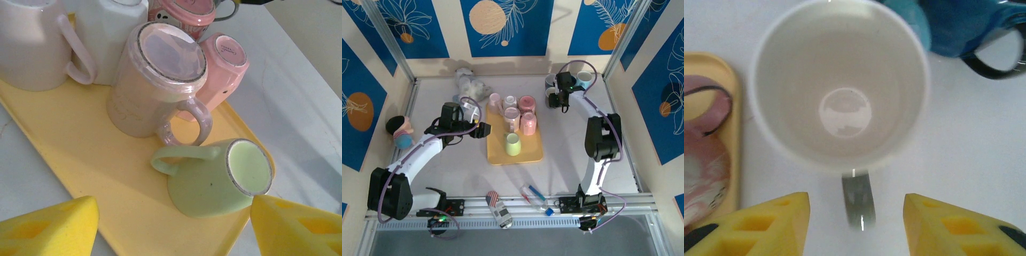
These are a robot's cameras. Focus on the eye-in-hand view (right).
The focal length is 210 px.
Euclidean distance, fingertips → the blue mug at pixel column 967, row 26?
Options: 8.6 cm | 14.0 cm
14.0 cm
